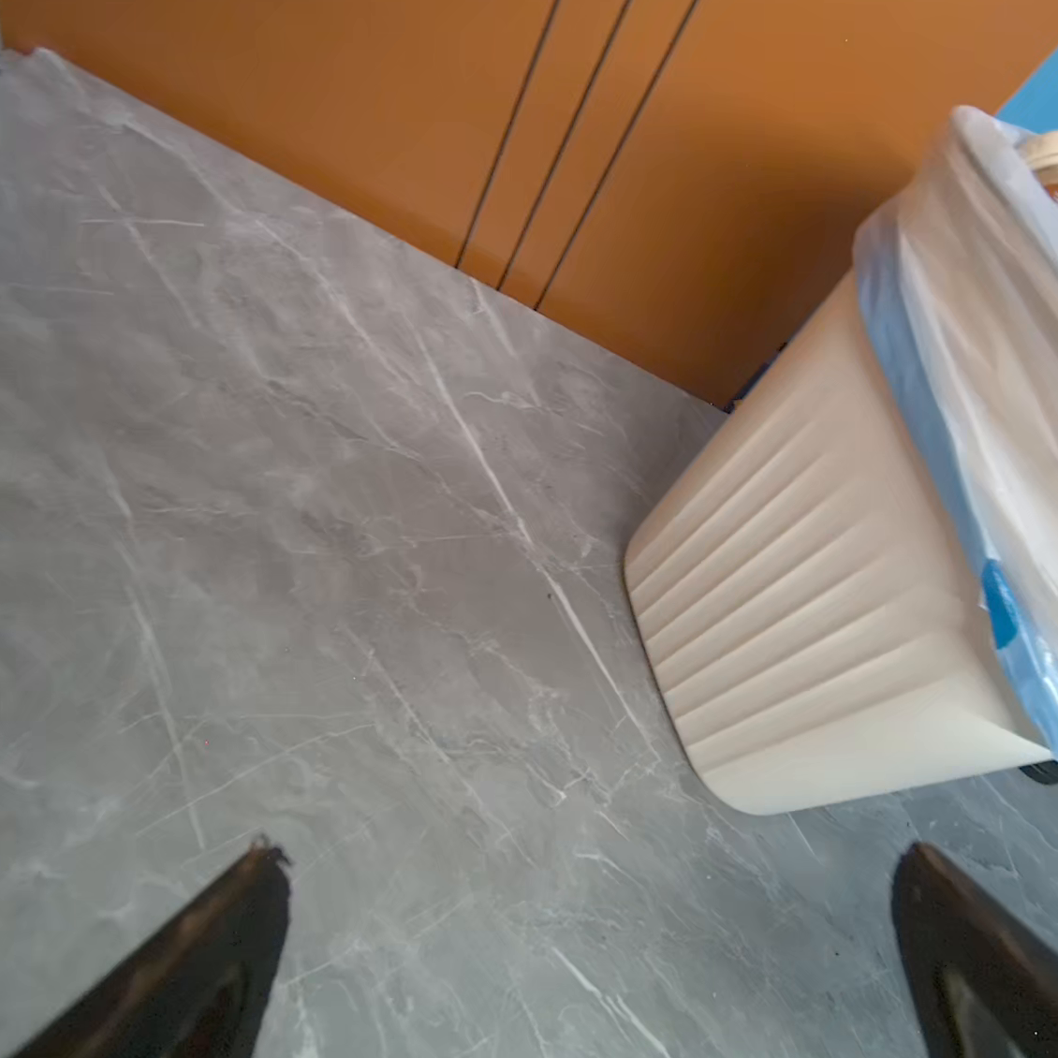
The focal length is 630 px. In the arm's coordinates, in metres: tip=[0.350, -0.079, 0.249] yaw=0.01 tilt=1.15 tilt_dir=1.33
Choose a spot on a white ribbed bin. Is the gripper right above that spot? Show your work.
White ribbed bin: pixel (805, 594)
Spot straight below the gripper: (311, 966)
Gap right in the picture ~ 0.165 m
Gap up in the picture ~ 0.133 m
Picture right, in the arm's axes = (cos(yaw), sin(yaw)) = (cos(0.01), sin(0.01)) = (1.000, 0.010)
Picture up, in the arm's axes = (-sin(yaw), cos(yaw)) = (-0.010, 1.000)
Move = gap right * picture right + gap up * picture up = 0.165 * (1.000, 0.010) + 0.133 * (-0.010, 1.000) = (0.164, 0.135) m
Goal = tip + move = (0.350, -0.079) + (0.164, 0.135) = (0.514, 0.056) m
Distance to move = sqrt(0.164**2 + 0.135**2) = 0.212 m
Lined up (within 0.02 m)? 0.212 >= 0.02, so no
